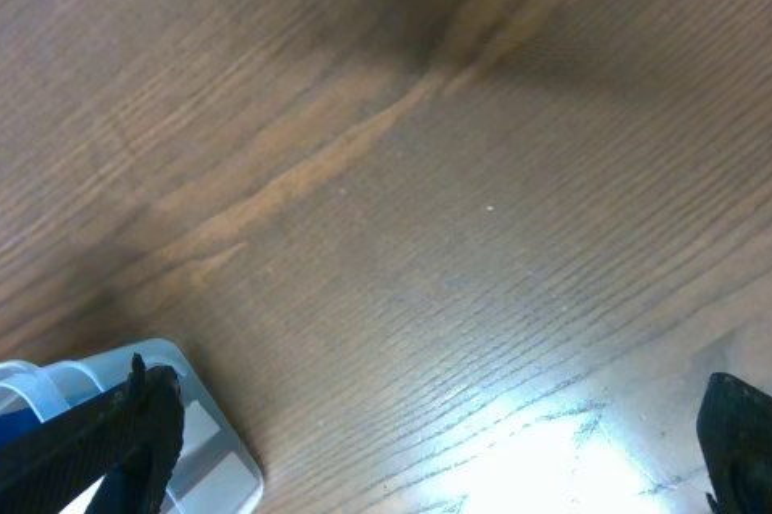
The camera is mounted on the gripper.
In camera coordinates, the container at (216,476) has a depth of 27.1 cm.
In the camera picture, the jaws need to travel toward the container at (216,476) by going down.
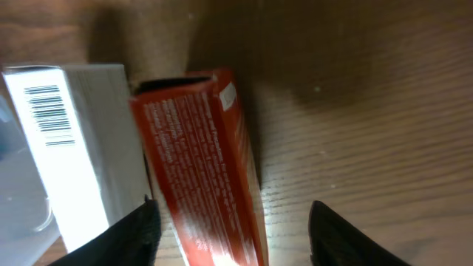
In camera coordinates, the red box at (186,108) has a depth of 6.9 cm.
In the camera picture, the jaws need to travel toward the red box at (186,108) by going up.
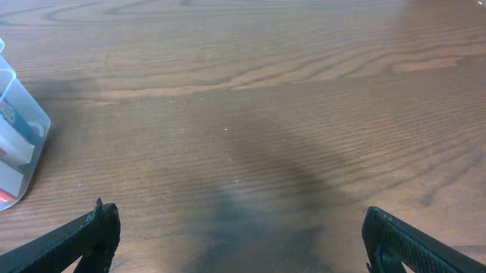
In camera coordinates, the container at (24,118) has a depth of 23.7 cm.
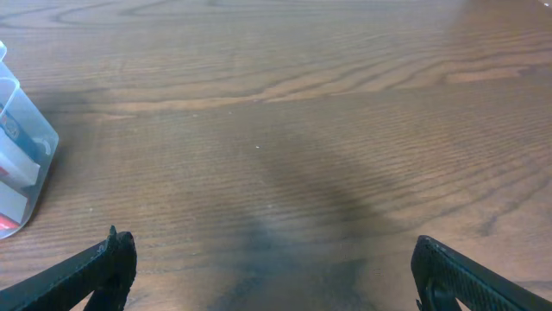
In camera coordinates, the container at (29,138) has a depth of 23.7 cm.
